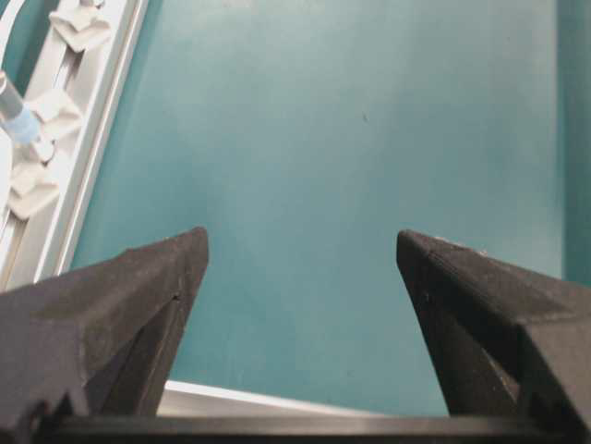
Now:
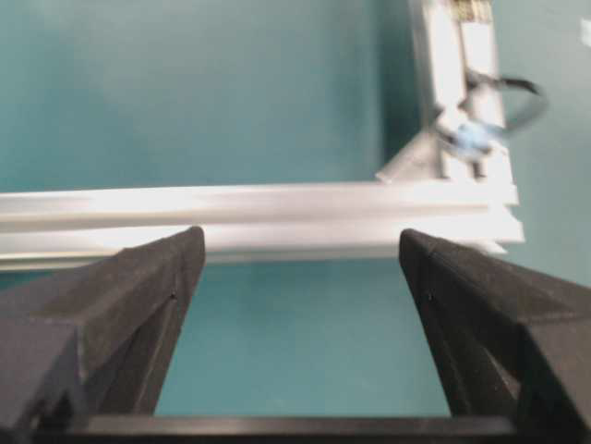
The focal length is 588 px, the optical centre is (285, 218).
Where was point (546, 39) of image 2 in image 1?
out of view
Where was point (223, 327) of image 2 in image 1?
out of view
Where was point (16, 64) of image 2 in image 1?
[157, 193]
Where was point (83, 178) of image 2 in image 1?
[212, 353]
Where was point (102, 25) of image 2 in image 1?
[260, 162]
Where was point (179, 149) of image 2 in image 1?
[328, 335]
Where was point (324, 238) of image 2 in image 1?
out of view
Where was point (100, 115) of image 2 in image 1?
[242, 274]
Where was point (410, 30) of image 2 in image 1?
out of view
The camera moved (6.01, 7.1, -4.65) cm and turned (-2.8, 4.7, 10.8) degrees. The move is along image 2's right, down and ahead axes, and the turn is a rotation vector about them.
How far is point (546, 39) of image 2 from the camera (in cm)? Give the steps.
Same point in image 1: out of view, so can't triangulate
Depth by eye ~ 34.0 cm
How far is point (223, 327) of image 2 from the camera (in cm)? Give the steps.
Same point in image 1: out of view, so can't triangulate
Depth by eye ~ 27.6 cm
